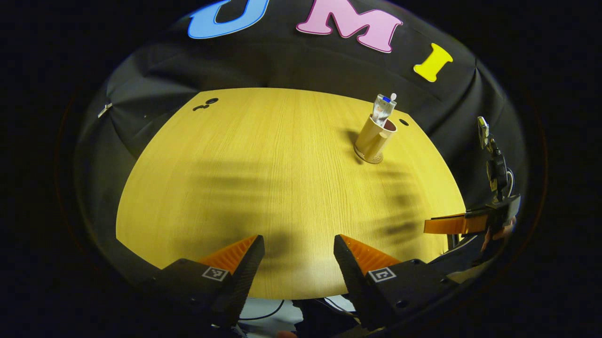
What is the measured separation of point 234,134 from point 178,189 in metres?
0.213

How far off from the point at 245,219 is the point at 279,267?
0.112 m

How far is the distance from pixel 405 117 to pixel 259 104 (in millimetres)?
717

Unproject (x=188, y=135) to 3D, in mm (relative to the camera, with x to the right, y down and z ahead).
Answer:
(-324, -124, 340)

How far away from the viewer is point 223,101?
46.1 centimetres

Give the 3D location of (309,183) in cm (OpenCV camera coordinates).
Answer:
(2.1, 2.4, 30.2)

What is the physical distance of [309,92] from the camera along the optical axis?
0.559 m

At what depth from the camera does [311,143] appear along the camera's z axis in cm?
37.3

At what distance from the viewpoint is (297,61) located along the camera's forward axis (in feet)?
1.320

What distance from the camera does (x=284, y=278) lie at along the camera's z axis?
187 mm

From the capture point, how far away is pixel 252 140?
1.165 ft

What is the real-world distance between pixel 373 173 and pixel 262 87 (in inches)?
22.71

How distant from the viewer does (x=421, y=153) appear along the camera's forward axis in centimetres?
43.6

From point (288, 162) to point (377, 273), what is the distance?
11.44 inches

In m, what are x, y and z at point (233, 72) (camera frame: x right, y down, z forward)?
(-0.262, -0.458, 0.433)

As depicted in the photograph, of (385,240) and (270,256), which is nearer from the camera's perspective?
(270,256)

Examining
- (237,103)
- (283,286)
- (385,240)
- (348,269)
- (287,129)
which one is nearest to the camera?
(348,269)

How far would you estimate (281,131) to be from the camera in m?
0.386

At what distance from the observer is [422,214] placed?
0.275 meters

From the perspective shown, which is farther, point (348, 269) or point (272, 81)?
point (272, 81)

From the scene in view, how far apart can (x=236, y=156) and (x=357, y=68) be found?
558mm

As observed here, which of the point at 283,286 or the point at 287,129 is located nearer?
the point at 283,286

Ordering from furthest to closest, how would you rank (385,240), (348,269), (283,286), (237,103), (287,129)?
(237,103) → (287,129) → (385,240) → (283,286) → (348,269)
